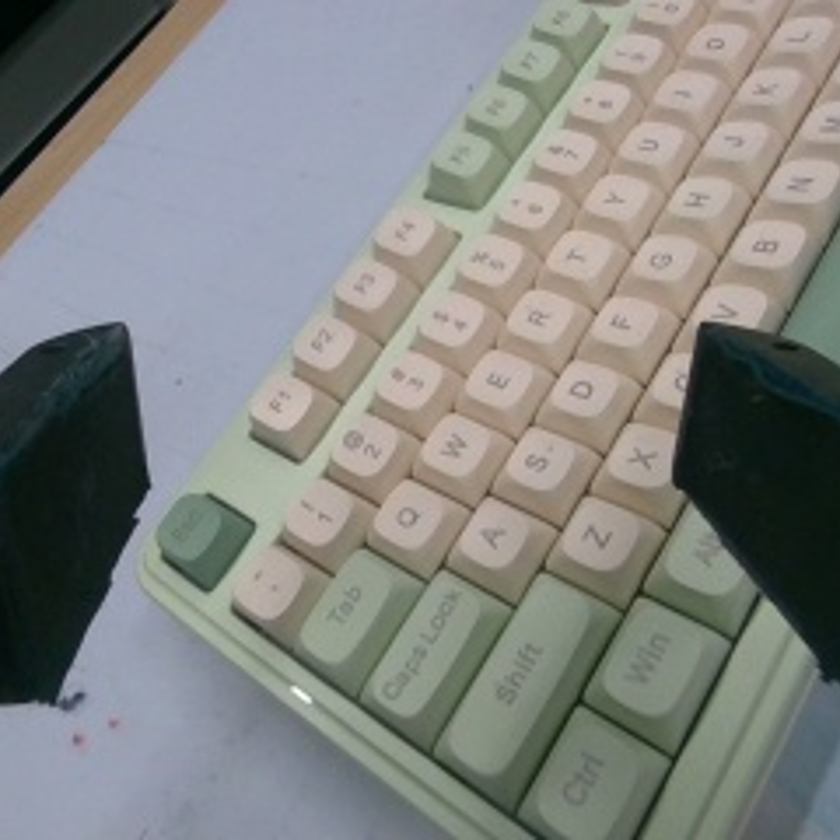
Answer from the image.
The keyboard @ (x=761, y=166) is the target. Which way does the Ctrl key @ (x=596, y=789) have to move in the image to reach it, right or left?
right
To put the keyboard @ (x=761, y=166) where the Shift key @ (x=509, y=722) is, should it go right or left in the photo?
left
Starting from the Ctrl key @ (x=596, y=789), which way in the image do you go to reach the keyboard @ (x=761, y=166): up or down?
up
Which way does the Shift key @ (x=509, y=722) have to go in the picture to reach the keyboard @ (x=761, y=166)? Up or down?
up
In the robot's view, is the Shift key @ (x=509, y=722) wider than 4 centimeters?
nope
